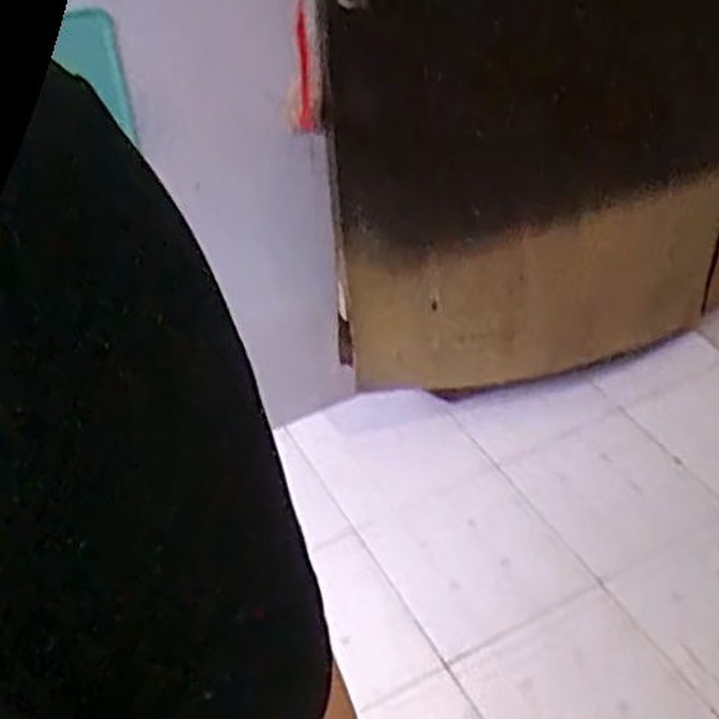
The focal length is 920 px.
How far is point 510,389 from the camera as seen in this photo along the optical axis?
1.937 meters

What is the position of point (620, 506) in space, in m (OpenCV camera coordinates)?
(0.480, 0.270, 1.691)

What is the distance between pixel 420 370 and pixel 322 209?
413mm

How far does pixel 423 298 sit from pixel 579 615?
0.615 metres

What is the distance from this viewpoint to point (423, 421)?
1812 mm

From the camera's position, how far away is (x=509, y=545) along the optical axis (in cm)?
162.0

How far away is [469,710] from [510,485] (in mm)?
438

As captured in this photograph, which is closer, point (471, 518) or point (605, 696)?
point (605, 696)

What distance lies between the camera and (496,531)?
1.645 meters

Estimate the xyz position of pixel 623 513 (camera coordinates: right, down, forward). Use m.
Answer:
(0.481, 0.281, 1.676)

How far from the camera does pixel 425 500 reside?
5.626ft

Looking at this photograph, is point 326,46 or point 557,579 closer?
point 326,46

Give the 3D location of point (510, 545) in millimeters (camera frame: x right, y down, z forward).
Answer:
(266, 326, 1617)

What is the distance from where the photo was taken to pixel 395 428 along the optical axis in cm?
179.9

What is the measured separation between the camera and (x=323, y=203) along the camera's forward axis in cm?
160.2

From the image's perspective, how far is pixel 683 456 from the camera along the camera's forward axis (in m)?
1.783

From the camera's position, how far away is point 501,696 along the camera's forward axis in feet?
4.706

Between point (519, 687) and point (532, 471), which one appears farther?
point (532, 471)

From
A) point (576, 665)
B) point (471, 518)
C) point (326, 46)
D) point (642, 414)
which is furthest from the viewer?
point (642, 414)

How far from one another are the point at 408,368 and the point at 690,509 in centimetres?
58.7

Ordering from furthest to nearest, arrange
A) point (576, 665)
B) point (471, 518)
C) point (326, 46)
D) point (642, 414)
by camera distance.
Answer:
point (642, 414)
point (471, 518)
point (576, 665)
point (326, 46)

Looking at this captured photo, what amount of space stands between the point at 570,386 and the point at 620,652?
2.057 feet

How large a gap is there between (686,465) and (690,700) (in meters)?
0.492
